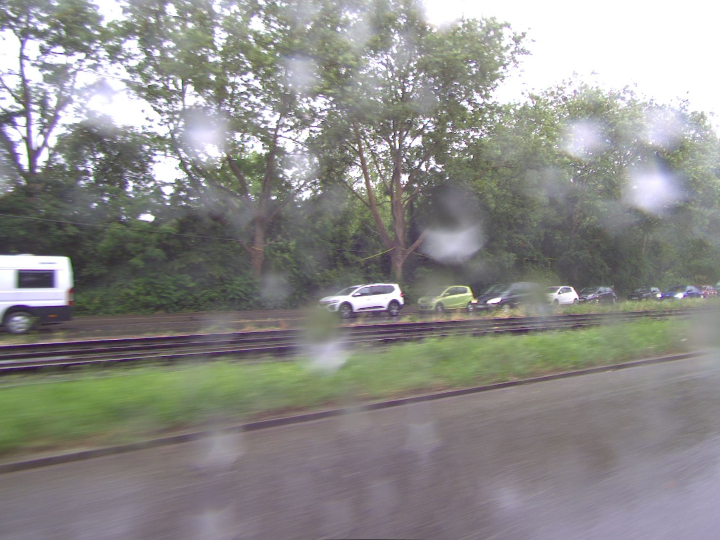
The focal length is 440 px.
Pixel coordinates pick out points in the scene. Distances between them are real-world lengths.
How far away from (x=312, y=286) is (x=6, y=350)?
1882cm

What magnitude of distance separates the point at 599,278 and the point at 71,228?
45693mm

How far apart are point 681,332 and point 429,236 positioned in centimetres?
2520

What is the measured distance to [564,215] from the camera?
144 ft

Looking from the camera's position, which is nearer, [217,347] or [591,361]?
[591,361]

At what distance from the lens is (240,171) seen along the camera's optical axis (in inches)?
1181

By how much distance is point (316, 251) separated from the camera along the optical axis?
28.1 m

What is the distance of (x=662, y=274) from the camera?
173 ft

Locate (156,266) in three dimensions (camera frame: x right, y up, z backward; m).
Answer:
(-10.39, 0.16, -23.05)

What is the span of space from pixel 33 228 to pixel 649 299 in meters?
31.2

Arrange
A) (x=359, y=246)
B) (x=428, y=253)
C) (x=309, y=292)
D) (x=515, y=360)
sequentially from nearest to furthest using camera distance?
1. (x=515, y=360)
2. (x=309, y=292)
3. (x=359, y=246)
4. (x=428, y=253)

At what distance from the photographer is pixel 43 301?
578 inches

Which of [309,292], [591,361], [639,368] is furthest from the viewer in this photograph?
[309,292]

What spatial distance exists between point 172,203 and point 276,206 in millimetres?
8144

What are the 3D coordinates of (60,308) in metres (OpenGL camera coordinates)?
(-9.91, -1.21, -14.97)

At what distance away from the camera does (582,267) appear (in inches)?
1598

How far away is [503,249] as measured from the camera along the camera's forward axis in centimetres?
3337

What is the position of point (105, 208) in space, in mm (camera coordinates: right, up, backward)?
(-13194, 3051, -23407)

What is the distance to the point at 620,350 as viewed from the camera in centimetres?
784

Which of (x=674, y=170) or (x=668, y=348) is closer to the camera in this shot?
(x=668, y=348)

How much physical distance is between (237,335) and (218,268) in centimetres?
1291

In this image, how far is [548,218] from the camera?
3952 centimetres

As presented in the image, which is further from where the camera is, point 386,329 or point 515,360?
point 386,329
